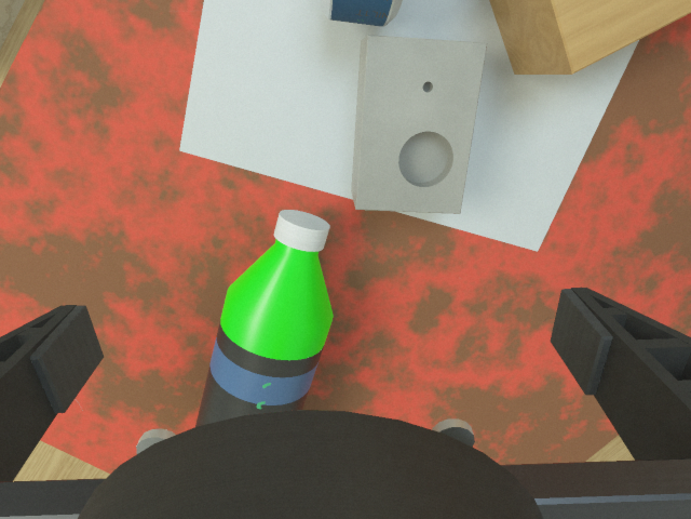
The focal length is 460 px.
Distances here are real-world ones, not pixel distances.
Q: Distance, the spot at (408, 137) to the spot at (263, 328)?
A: 12.8 centimeters.
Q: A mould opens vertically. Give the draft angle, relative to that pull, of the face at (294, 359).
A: 64 degrees.
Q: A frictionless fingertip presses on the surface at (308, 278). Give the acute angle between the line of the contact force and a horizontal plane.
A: 45 degrees.
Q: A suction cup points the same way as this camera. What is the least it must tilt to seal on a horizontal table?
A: 22 degrees.
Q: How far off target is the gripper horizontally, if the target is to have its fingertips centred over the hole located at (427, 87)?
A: 7.2 centimeters.
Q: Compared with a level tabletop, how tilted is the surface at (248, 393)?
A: 9 degrees.
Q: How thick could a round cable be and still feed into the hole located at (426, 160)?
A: 2.9 centimeters.
